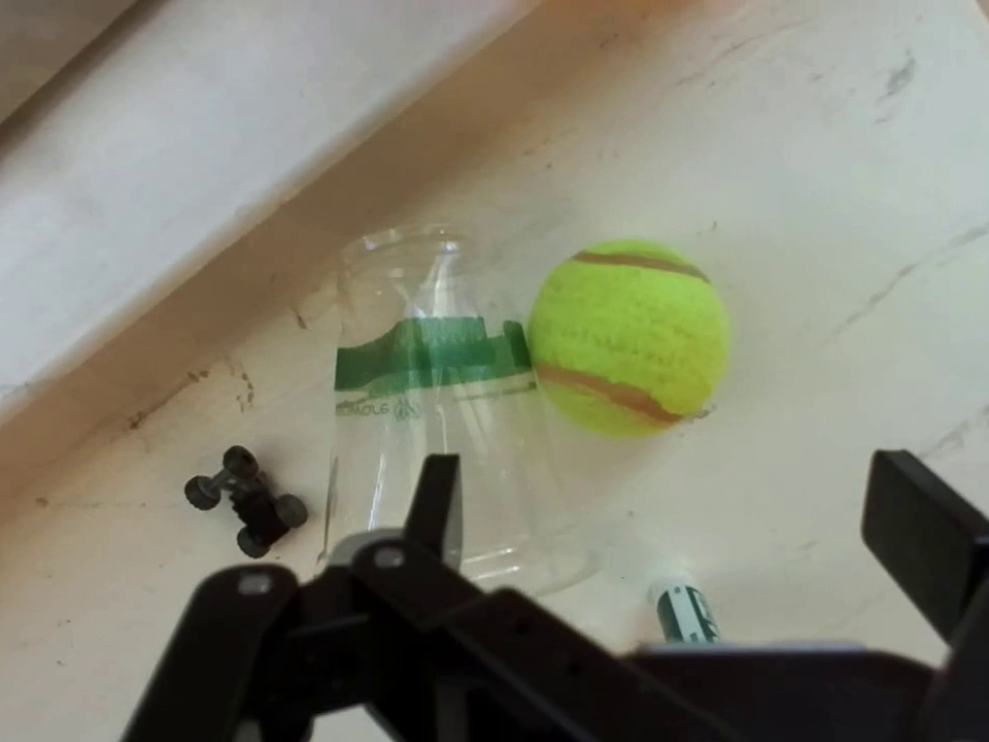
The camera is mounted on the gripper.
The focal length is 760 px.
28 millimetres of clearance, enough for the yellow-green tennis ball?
no
